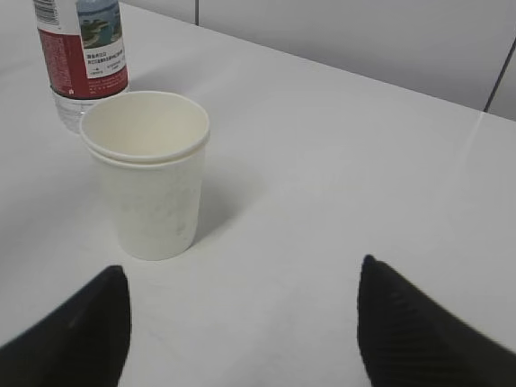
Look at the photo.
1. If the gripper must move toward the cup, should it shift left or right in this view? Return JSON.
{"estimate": "left"}
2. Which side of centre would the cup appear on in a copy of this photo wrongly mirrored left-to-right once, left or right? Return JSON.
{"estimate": "right"}
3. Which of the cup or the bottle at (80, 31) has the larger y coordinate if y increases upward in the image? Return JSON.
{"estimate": "the bottle"}
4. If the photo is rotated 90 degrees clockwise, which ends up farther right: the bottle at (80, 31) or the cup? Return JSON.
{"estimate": "the bottle"}
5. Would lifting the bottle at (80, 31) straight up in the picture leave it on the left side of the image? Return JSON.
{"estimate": "yes"}
